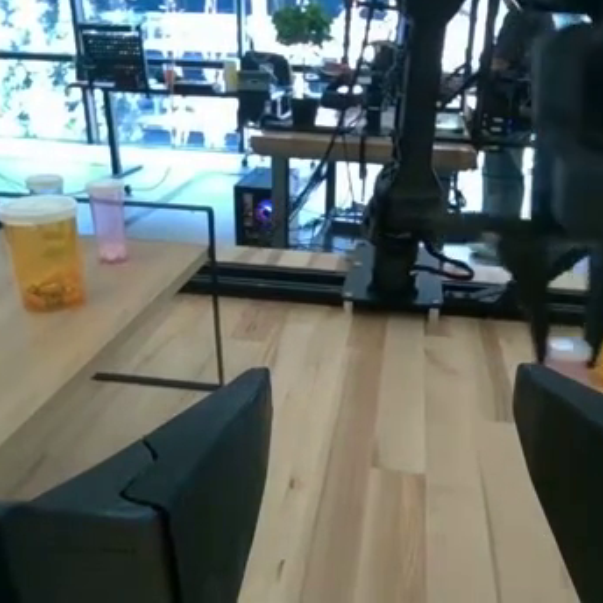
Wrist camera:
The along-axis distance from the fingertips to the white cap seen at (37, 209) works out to 25 centimeters.
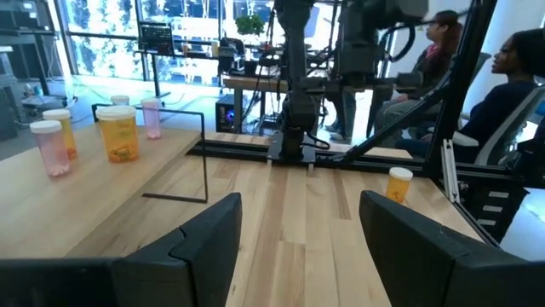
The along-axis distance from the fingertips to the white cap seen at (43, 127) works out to 19 centimeters.
